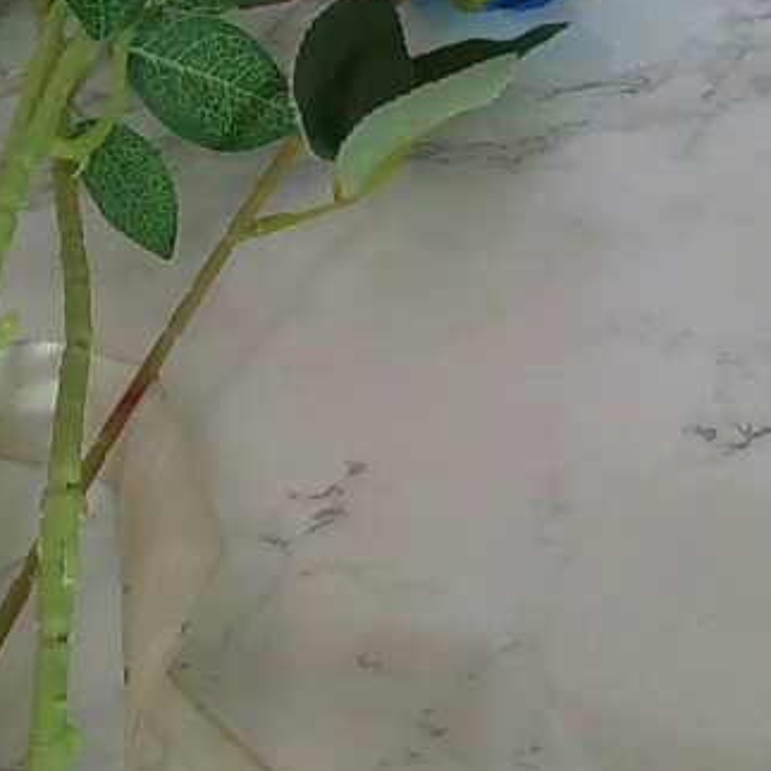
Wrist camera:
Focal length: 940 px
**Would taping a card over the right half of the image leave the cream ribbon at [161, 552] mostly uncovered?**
yes

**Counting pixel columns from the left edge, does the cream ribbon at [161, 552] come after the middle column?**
no

